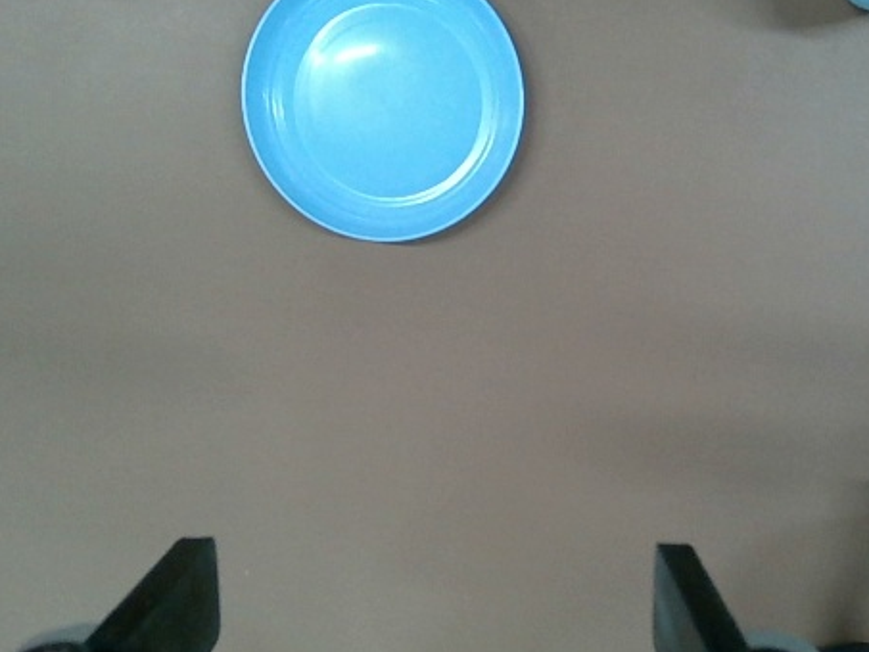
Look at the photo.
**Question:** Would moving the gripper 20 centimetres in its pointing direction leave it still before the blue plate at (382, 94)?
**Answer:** yes

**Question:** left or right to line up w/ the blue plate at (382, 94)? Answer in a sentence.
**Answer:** Horizontally, the blue plate at (382, 94) is offset from the gripper to the left.

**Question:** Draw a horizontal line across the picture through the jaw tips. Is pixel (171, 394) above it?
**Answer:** Yes.

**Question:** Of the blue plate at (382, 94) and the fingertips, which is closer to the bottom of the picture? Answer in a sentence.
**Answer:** The fingertips are closer to the bottom edge than the blue plate at (382, 94).

